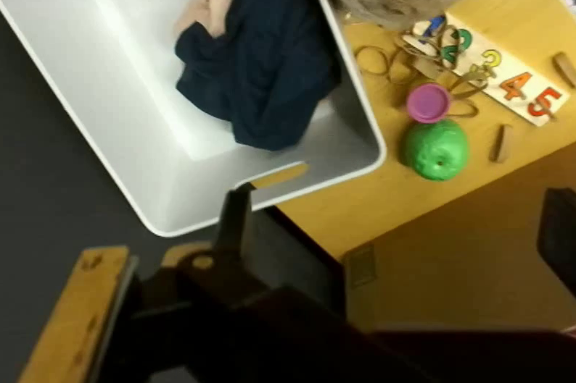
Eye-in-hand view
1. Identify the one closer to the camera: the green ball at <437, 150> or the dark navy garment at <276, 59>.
the dark navy garment
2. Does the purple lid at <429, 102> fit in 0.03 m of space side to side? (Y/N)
N
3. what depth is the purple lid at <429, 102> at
63.1 cm
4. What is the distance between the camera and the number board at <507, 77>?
65.6 cm
